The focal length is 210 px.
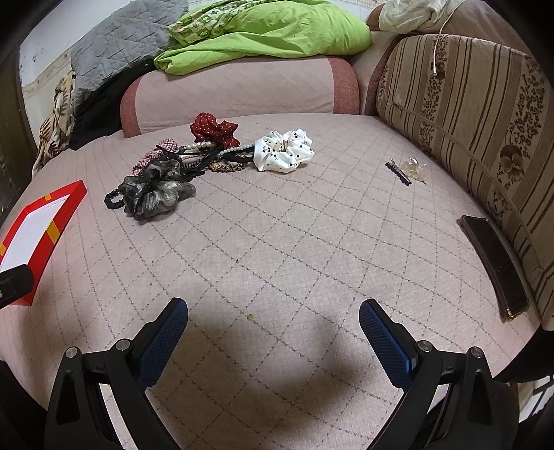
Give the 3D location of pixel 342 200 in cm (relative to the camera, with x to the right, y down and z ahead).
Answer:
(8.4, -4.6, 24.5)

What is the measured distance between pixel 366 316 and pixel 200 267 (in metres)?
0.145

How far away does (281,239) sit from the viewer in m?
0.207

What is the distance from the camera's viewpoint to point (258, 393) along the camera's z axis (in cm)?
11.5

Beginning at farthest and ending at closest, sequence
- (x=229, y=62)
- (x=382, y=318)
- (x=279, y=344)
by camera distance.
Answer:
(x=229, y=62) > (x=279, y=344) > (x=382, y=318)

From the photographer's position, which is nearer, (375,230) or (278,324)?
(278,324)

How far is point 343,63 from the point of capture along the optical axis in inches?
19.47

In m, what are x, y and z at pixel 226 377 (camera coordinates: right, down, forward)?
(-0.032, 0.095, 0.122)

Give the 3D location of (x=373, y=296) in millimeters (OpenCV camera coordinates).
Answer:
(83, 47, 157)

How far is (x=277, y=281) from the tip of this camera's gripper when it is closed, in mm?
46

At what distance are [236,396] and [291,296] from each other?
88 millimetres

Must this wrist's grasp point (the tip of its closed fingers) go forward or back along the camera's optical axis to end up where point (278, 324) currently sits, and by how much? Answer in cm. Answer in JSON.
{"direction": "forward", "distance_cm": 2.0}

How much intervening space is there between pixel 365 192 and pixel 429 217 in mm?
95

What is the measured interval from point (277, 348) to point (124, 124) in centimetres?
78.1

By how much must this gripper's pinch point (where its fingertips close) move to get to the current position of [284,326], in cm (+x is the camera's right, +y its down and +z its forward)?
(0.7, 2.8, 1.9)

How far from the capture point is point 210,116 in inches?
11.06

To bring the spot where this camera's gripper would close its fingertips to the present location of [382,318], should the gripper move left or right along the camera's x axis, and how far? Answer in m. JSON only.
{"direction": "right", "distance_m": 0.051}

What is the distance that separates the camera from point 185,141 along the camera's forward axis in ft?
1.308

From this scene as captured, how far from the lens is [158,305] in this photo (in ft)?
0.516

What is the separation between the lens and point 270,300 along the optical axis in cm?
16.3

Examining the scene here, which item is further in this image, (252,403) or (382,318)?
(252,403)

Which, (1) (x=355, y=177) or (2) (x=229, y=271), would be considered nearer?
(2) (x=229, y=271)

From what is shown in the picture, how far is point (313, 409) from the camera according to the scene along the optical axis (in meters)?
0.106

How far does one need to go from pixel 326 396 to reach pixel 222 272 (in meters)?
0.132

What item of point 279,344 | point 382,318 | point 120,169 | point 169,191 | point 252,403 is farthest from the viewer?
point 120,169

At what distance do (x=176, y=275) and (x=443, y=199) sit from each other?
1.233ft

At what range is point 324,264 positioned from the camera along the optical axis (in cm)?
18.3
